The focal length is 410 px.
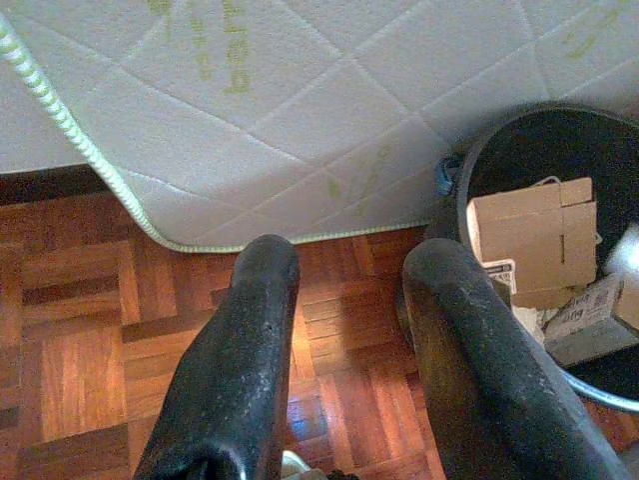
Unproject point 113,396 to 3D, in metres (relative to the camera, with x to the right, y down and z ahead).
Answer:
(-0.283, 0.214, 0.544)

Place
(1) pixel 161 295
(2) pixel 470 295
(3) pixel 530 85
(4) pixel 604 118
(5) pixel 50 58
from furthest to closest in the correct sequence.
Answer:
(1) pixel 161 295 → (4) pixel 604 118 → (3) pixel 530 85 → (5) pixel 50 58 → (2) pixel 470 295

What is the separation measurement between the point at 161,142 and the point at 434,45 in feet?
0.737

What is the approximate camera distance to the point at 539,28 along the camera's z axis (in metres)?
0.301

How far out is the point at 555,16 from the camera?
0.963ft

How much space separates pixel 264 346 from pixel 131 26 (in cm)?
23.2

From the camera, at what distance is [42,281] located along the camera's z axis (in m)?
0.584

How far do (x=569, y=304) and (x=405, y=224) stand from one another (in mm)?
256

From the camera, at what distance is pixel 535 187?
0.452 meters

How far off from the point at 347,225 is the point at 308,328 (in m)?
0.165

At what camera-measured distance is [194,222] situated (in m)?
0.492

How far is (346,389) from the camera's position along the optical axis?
1.915ft

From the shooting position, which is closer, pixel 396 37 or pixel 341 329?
pixel 396 37

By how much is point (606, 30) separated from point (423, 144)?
0.173m

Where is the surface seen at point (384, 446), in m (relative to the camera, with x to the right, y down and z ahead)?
(0.087, 0.291, 0.564)

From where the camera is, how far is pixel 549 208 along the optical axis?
0.460 m

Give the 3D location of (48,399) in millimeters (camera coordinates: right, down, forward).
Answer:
(-365, 215, 535)

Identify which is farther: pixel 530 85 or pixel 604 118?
pixel 604 118

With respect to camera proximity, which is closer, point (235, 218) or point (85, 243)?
point (235, 218)

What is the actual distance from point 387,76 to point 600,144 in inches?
11.29

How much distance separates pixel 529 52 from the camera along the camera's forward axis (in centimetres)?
32.4

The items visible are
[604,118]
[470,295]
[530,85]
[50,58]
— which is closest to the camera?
[470,295]

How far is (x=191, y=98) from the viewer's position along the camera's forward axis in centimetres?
28.8
